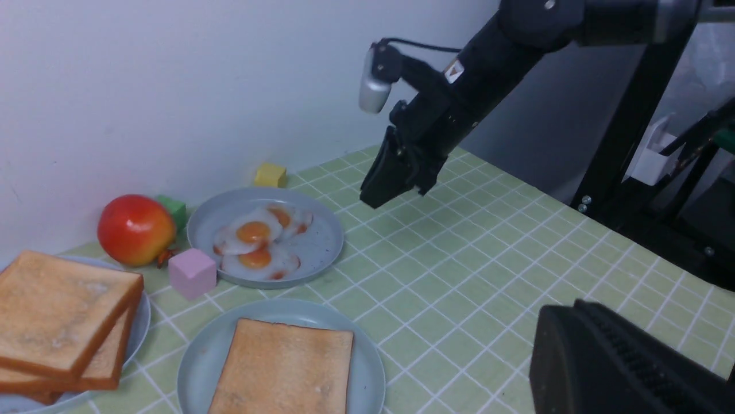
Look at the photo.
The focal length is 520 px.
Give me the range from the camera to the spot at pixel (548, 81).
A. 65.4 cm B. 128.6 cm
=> B.
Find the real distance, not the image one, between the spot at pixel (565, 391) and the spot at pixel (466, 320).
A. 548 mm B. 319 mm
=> A.
